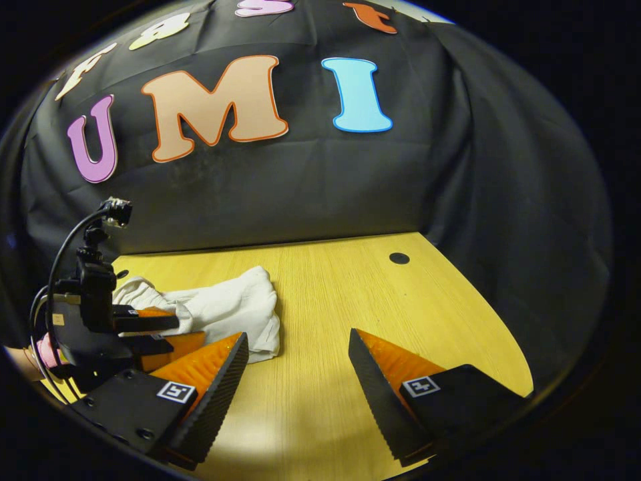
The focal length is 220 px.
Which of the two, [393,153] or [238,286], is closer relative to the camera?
[238,286]

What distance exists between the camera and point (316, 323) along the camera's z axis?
1.166 feet

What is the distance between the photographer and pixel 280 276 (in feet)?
1.599

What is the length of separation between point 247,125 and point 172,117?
0.202 m

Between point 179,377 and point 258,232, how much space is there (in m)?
0.526

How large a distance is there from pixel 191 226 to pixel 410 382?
2.026 ft

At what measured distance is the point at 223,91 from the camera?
0.353 m

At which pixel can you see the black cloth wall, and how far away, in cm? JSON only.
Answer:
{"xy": [281, 194], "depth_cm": 52.6}

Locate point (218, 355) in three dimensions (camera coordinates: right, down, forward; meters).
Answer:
(-0.059, 0.079, 0.101)

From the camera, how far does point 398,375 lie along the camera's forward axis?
8.4cm

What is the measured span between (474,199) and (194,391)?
884 mm

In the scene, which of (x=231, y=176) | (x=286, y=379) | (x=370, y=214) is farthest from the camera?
(x=370, y=214)

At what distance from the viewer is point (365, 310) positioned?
0.379m

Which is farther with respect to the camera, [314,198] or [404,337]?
[314,198]

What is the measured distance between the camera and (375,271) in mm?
496

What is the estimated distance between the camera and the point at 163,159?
0.399 m

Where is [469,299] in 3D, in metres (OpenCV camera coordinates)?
(0.334, 0.142, 0.373)

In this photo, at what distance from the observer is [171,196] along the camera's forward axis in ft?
1.509

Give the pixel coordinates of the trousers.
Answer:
(228,310)
